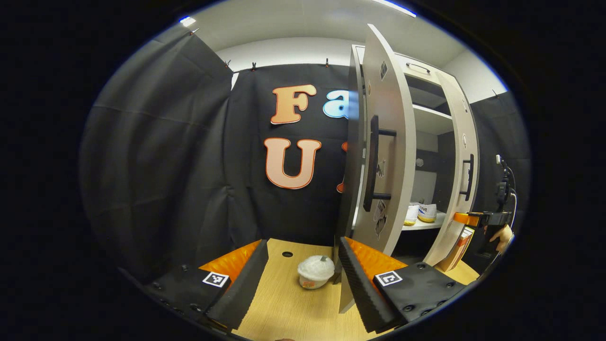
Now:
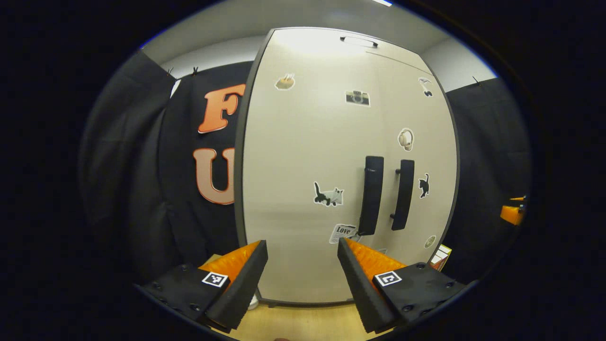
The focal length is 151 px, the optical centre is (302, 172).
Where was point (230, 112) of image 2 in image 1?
[302, 108]
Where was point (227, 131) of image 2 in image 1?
[300, 124]
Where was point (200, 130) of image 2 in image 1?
[272, 122]
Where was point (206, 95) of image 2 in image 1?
[274, 91]
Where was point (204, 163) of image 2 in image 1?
[277, 151]
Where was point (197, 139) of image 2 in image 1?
[268, 130]
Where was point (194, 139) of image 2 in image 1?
[264, 129]
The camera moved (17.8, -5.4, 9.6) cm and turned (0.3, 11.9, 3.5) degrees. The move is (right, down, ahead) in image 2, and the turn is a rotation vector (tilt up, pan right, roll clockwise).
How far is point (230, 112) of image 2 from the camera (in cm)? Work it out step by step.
Same point in image 1: (302, 108)
Lens distortion: too large to triangulate
Depth by eye ≈ 62.2 cm
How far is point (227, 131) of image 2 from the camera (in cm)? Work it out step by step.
Same point in image 1: (300, 124)
Lens distortion: too large to triangulate
Depth by eye ≈ 62.9 cm
